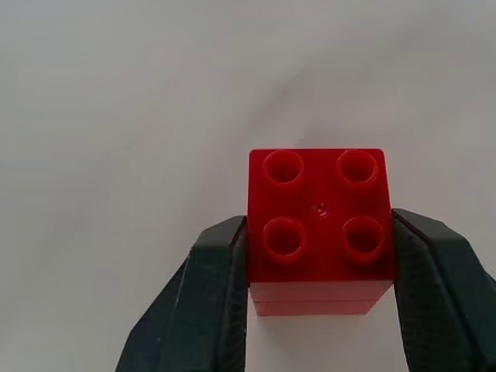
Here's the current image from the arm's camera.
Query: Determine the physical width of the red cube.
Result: 29 mm
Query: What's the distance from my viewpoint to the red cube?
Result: It's roughly 90 mm from the lens.
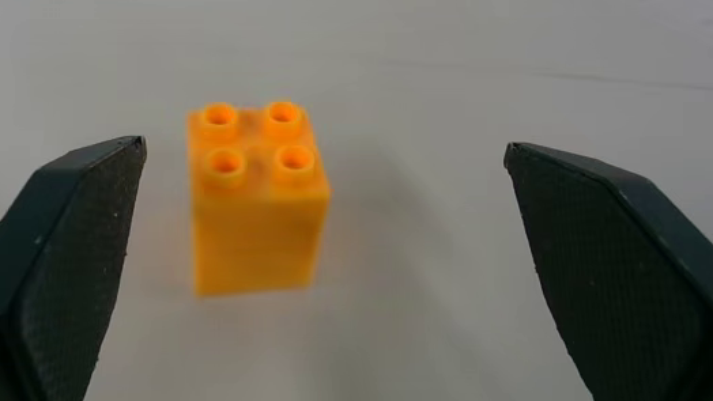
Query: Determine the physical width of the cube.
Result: 31 mm
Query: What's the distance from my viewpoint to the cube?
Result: It's roughly 123 mm from the lens.
